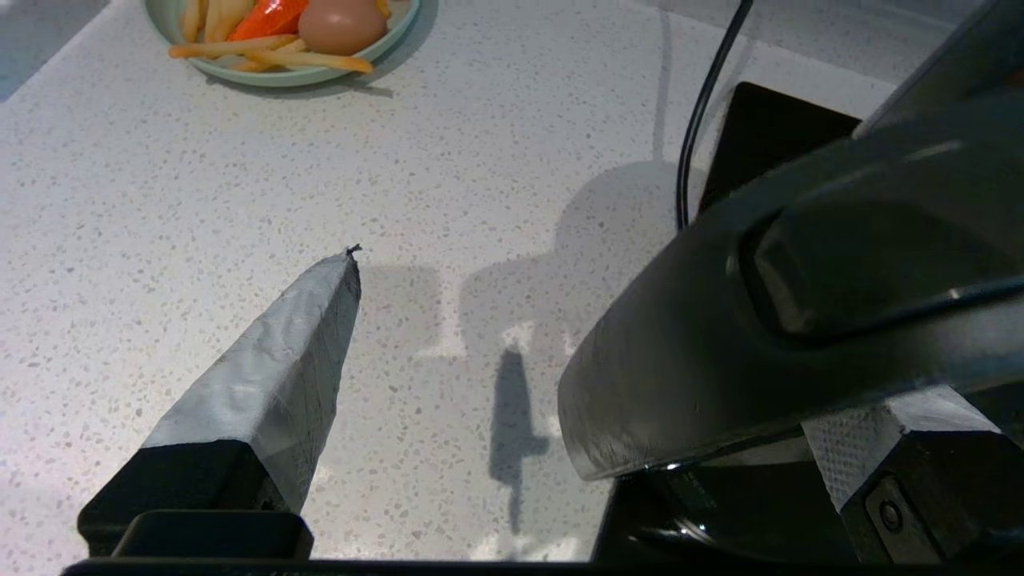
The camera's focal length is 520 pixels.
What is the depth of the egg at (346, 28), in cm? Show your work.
Physical size ≈ 6.0 cm
Edge pixels: (298, 28), (388, 28)
Size in the image = 388 - 298 = 90 px
Depth = focal length · physical size / size in the image = 520 · 6.0 / 90 = 34.7 cm
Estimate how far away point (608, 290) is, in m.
0.324
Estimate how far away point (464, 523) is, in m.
0.266
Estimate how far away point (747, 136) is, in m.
0.371
